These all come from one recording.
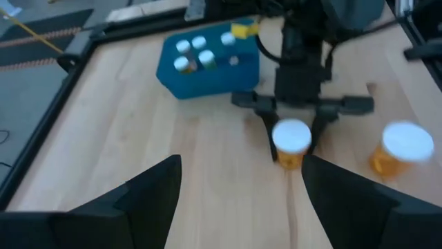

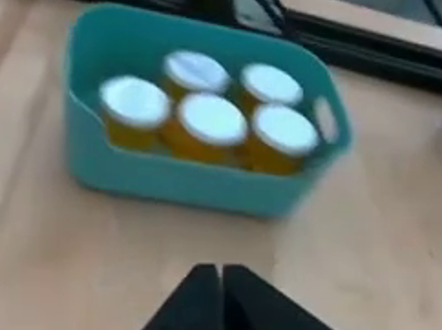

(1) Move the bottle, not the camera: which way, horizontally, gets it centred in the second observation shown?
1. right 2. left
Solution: 1.
